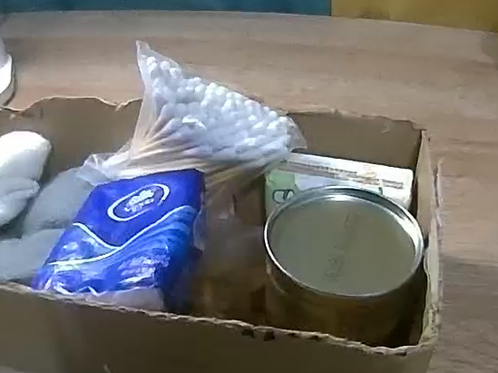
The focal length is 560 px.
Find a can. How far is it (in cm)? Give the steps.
Position in the image: (344, 252)
Endpoints: (265, 247), (419, 277)
Apparent size = sqrt((419 - 265)**2 + (277 - 247)**2) = 157 px
Actual size ~ 5.2 cm
Distance from the camera = focal length * actual size / apparent size = 560 * 5.2 / 157 = 18.5 cm
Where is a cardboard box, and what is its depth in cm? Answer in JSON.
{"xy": [233, 371], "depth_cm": 17.7}
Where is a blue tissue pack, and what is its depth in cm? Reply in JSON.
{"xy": [132, 244], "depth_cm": 19.7}
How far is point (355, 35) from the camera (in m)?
0.461
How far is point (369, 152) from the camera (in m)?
0.243
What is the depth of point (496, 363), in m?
0.219
